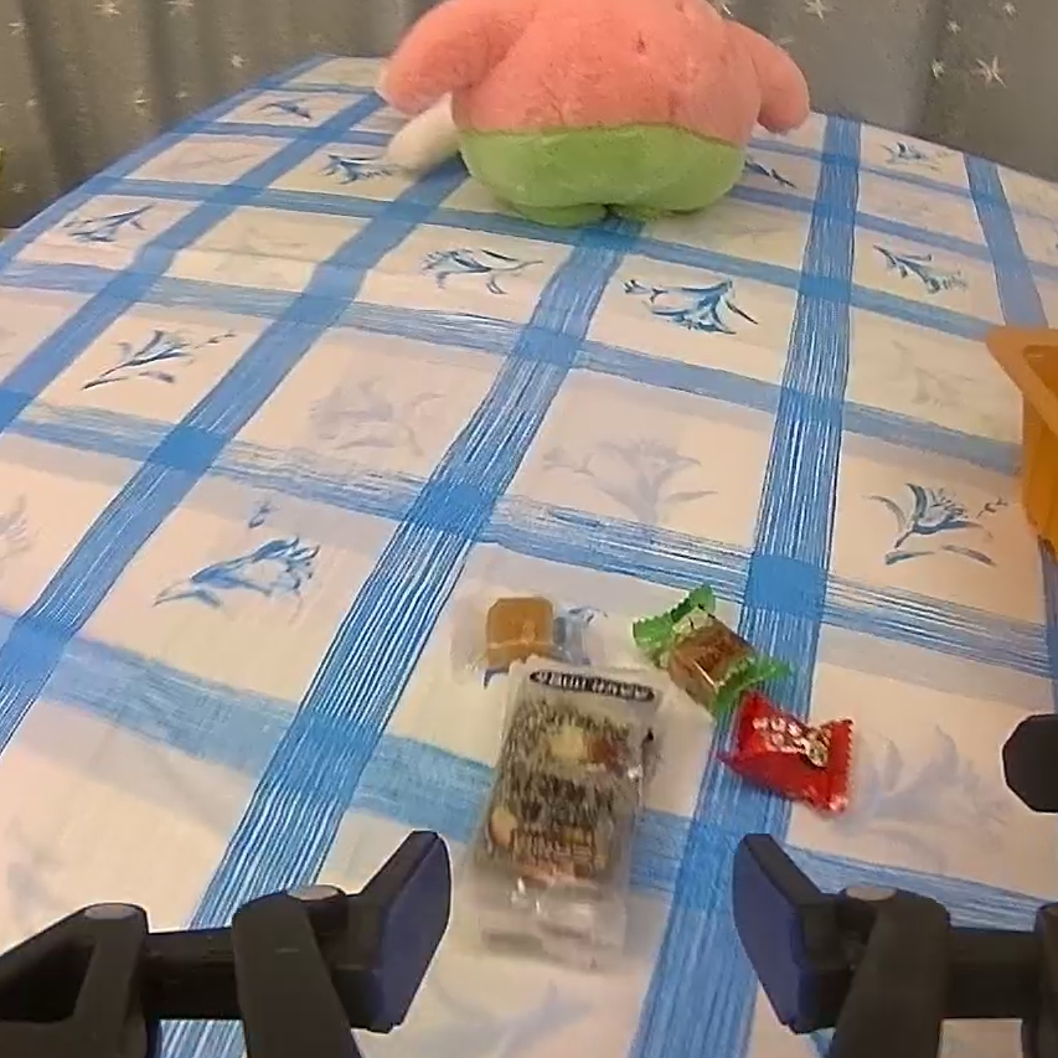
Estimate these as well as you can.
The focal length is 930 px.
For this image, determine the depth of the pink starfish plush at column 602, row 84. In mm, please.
394 millimetres
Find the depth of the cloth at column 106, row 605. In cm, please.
29.1 centimetres
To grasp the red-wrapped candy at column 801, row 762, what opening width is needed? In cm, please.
2.2 centimetres
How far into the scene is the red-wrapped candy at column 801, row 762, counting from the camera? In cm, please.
25.5 centimetres
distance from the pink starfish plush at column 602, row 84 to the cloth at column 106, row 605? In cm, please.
32.5 centimetres
